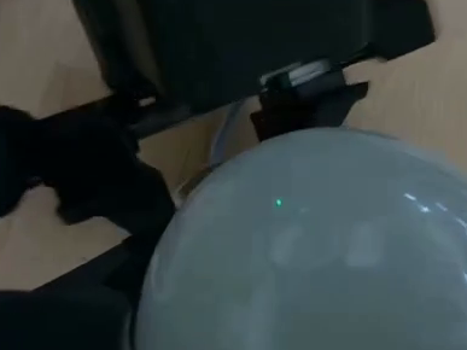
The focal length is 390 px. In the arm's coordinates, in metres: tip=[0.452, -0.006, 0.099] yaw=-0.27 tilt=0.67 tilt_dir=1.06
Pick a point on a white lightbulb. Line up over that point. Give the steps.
White lightbulb: pixel (344, 252)
Going straight down, the gripper lands at: (311, 212)
Gap right in the image: about -0.009 m, after correcting for the viewing angle (in raw pixels, the point is right of the landing spot)
Gap up in the image: about -0.012 m
Image right, in the arm's axes = (cos(yaw), sin(yaw)) = (cos(-0.27), sin(-0.27)) = (0.964, -0.267)
Image up, in the arm's axes = (-sin(yaw), cos(yaw)) = (0.267, 0.964)
Move = gap right * image right + gap up * image up = -0.009 * (0.964, -0.267) + (-0.012) * (0.267, 0.964) = (-0.012, -0.009) m
Goal = tip + move = (0.452, -0.006) + (-0.012, -0.009) = (0.440, -0.015) m
Distance to move = sqrt((-0.012)^2 + (-0.009)^2) = 0.015 m
Lined up to begin with (within 0.02 m)? 0.015 < 0.02, so yes
